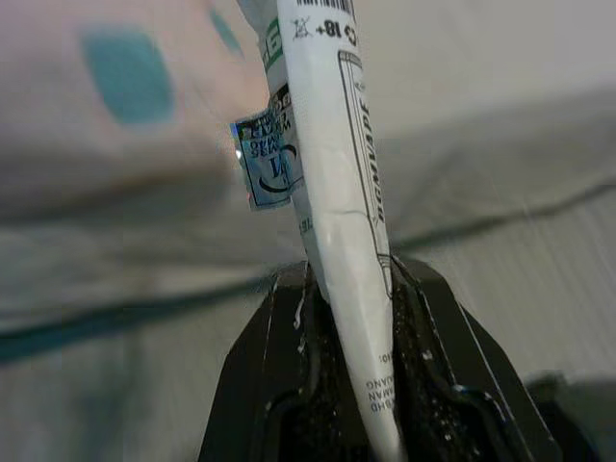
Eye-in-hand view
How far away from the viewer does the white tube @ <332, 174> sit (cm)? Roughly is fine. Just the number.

6

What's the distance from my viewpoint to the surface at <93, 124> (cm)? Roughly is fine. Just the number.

19

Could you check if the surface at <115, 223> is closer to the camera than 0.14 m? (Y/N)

N.

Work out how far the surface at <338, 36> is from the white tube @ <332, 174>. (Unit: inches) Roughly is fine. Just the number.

1

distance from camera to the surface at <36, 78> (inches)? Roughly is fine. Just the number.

7

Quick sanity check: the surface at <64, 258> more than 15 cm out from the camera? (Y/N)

Y.

